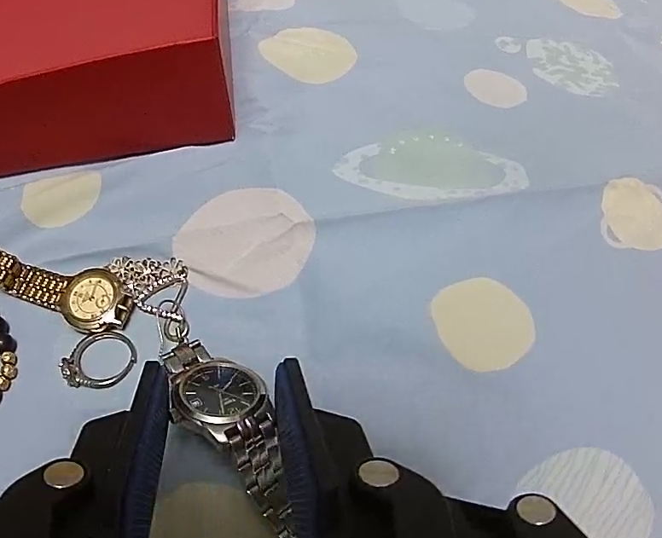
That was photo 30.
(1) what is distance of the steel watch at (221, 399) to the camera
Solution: ~4.6 inches
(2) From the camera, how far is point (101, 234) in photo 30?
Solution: ~7.0 inches
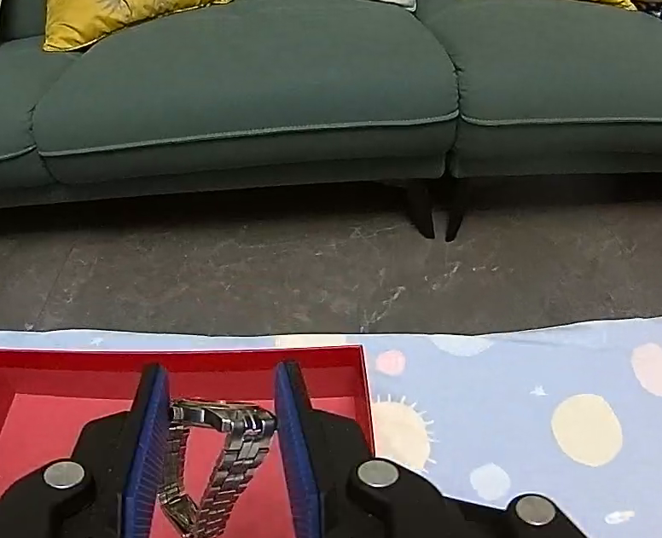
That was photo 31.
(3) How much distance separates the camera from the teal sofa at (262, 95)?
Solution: ~29.8 inches
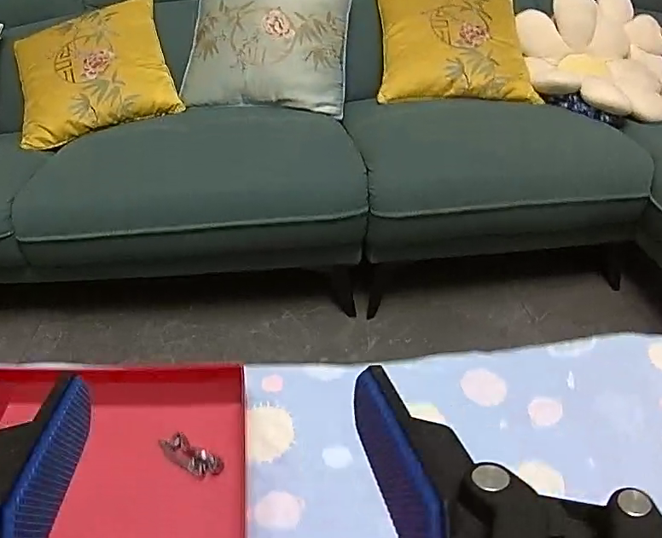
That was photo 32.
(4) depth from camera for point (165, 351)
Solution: ~42.6 inches
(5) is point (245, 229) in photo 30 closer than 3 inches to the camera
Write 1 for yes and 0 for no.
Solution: 0
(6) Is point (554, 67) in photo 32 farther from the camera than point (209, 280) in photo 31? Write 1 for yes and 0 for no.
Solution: 1
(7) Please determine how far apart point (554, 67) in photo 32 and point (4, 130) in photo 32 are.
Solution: ~60.0 inches
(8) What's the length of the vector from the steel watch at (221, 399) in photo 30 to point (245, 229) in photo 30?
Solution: ~3.0 inches
